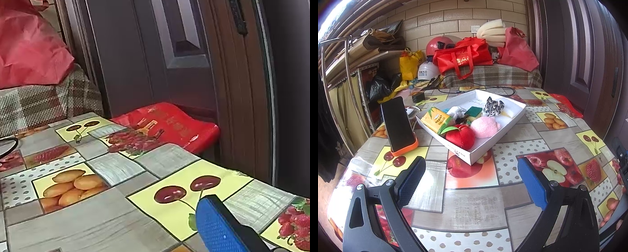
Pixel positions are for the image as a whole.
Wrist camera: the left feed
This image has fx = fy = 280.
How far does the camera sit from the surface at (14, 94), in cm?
It's roughly 72.8 centimeters from the lens.
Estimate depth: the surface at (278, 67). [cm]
47.3 centimeters or so.
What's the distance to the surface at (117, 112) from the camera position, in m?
The depth is 0.891 meters.
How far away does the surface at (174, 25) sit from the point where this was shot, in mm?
Somewhere near 736 millimeters.
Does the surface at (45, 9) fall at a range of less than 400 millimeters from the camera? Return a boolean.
false
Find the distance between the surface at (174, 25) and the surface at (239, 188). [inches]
About 22.1 inches apart.
